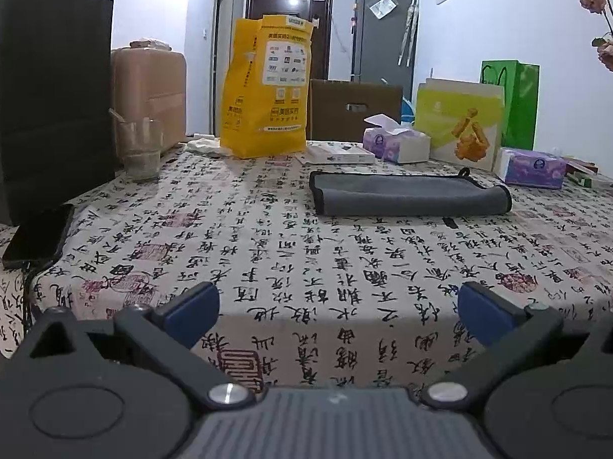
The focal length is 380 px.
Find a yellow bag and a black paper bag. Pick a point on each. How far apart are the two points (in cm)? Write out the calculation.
Yellow bag: pixel (267, 85), depth: about 72.6 cm
Black paper bag: pixel (36, 100), depth: about 36.6 cm
Gap across the image: about 27.4 cm
Depth gap = 72.6 - 36.6 = 36.0 cm
Distance = sqrt(gap across the image^2 + depth gap^2) = sqrt(27.4^2 + 36.0^2) = 45.2 cm
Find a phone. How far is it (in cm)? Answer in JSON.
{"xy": [39, 235], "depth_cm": 32.1}
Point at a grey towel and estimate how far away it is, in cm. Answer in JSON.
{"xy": [409, 198], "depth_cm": 49.1}
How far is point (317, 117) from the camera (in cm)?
153.2
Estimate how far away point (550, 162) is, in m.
0.66
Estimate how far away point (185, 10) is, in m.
2.56
